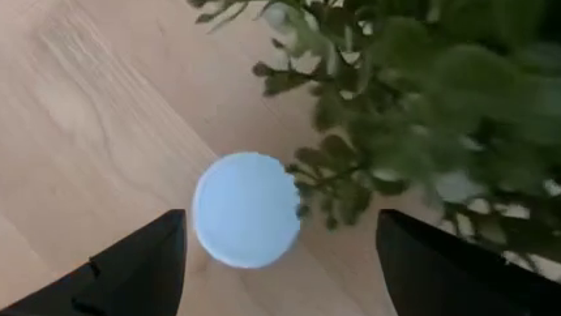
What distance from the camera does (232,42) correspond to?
0.22m

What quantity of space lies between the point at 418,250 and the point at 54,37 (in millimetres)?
206

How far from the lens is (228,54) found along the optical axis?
0.22m

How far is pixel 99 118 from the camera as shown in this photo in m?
0.20

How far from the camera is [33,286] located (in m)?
0.19

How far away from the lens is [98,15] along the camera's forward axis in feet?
0.70

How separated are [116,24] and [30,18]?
4.5 centimetres

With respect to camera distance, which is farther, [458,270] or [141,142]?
[141,142]

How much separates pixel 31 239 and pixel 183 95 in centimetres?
10.1

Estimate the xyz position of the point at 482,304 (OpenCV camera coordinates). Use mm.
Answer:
(31, 23, 68)

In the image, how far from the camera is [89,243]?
19.3 cm

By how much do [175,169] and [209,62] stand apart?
5.9 cm

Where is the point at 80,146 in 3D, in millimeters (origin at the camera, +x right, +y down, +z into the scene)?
(-99, -5, 200)

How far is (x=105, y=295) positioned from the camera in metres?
0.06

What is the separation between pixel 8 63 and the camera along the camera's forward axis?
20.2 centimetres

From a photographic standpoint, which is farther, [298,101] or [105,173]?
[298,101]

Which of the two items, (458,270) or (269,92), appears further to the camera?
(269,92)

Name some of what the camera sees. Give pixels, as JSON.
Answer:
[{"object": "white bottle cap", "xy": [247, 209]}, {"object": "plant", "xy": [446, 60]}]
